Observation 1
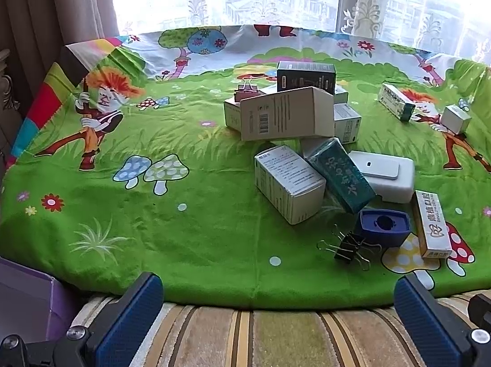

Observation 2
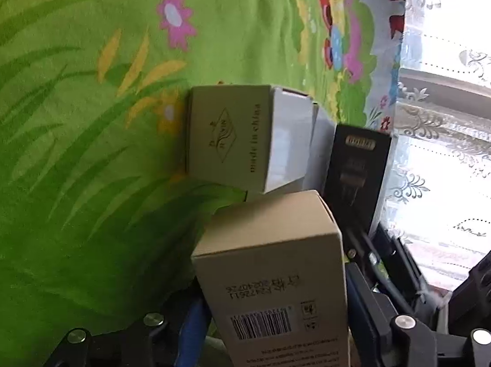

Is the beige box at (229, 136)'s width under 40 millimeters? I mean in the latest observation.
no

